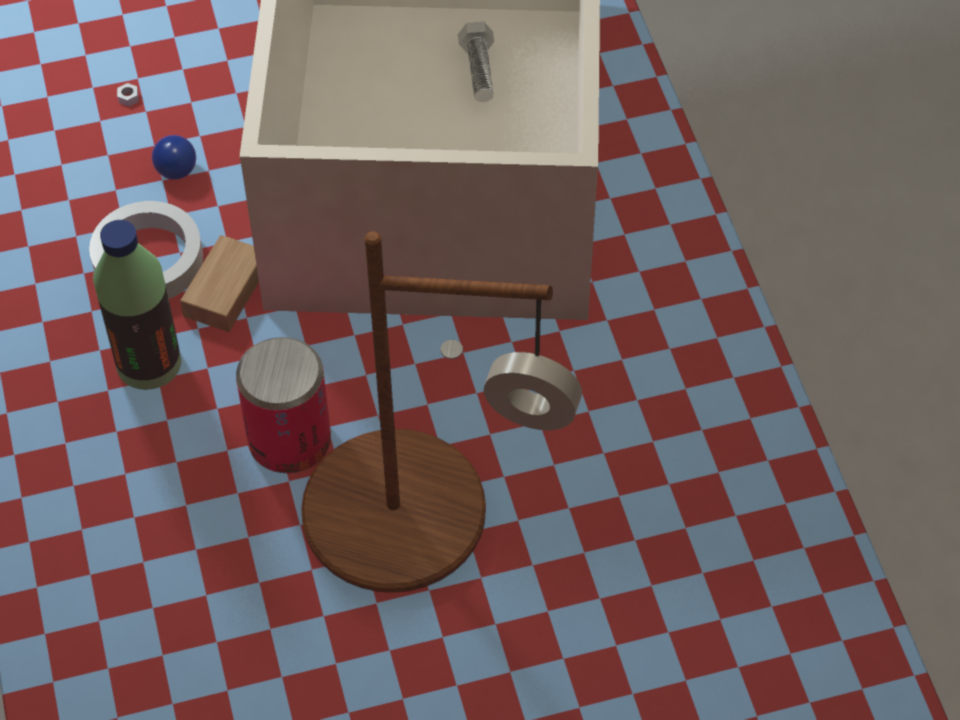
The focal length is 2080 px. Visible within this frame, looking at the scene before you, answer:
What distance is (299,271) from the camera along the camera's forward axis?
1.875m

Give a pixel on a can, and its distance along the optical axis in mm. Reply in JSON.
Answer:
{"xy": [284, 404], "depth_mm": 1737}

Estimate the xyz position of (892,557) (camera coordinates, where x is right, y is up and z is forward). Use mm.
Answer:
(521, -249, 2630)

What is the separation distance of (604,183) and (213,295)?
1.296ft

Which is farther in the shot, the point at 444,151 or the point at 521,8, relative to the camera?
the point at 521,8

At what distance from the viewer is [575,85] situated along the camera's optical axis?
2.078 metres

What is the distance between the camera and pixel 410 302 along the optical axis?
190.7 centimetres

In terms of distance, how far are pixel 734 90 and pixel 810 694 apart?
1.532m

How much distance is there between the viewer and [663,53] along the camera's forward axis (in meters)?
3.119

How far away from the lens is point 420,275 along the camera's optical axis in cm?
187.2

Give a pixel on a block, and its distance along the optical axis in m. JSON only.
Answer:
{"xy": [222, 284], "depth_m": 1.911}

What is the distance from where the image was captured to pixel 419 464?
1815mm

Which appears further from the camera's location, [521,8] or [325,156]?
[521,8]

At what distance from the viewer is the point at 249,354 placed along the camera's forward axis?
176.5 centimetres

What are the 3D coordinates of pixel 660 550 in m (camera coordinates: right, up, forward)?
(0.154, -0.163, 1.781)

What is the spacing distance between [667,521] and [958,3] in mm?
1638

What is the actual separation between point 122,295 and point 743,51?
157.9cm

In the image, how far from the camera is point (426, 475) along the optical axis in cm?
180.8
